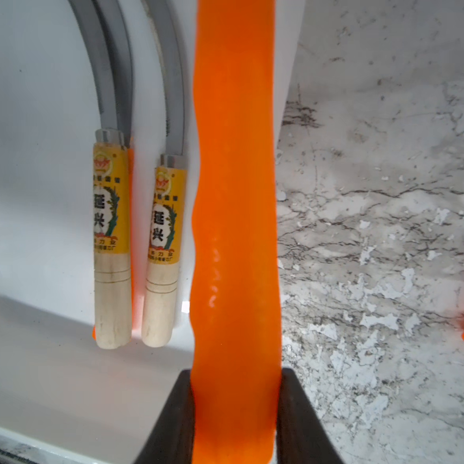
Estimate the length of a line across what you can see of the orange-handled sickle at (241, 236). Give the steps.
Actual size: about 2.7 cm
Opposite edges: (194, 236), (276, 236)
Apparent size = 276 - 194 = 82 px
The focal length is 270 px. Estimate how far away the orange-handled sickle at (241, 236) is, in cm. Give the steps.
Distance = focal length * actual size / apparent size = 270 * 2.7 / 82 = 8.9 cm
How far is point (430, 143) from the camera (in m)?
0.170
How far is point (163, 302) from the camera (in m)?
0.200
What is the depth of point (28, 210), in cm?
21.4
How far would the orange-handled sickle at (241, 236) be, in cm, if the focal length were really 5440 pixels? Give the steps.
Distance = focal length * actual size / apparent size = 5440 * 2.7 / 82 = 179.1 cm
